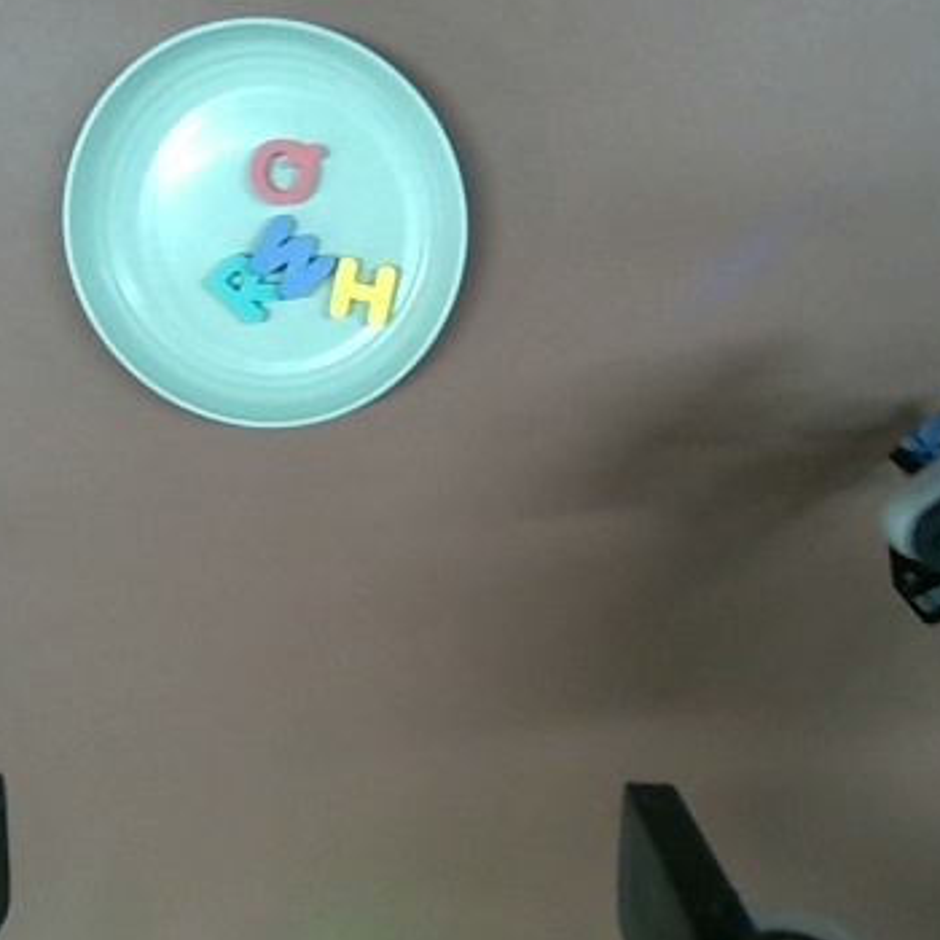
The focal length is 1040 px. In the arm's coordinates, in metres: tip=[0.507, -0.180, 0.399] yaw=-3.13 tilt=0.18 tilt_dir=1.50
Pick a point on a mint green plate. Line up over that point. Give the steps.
Mint green plate: at (146, 323)
Going straight down, the gripper lands at: (372, 364)
Error right in the picture ≈ -0.118 m
Error up in the picture ≈ 0.023 m
Picture right, in the arm's axes = (cos(yaw), sin(yaw)) = (cos(-3.13), sin(-3.13)) = (-1.000, -0.012)
Picture up, in the arm's axes = (-sin(yaw), cos(yaw)) = (0.012, -1.000)
Move = error right · picture right + error up · picture up = -0.118 · (-1.000, -0.012) + 0.023 · (0.012, -1.000) = (0.118, -0.022) m
New position = tip + move = (0.507, -0.180) + (0.118, -0.022) = (0.625, -0.202) m
Distance to move = √(0.118² + (-0.022)²) = 0.120 m
Lined up to begin with (within 0.02 m)? 0.120 ≥ 0.02, so no
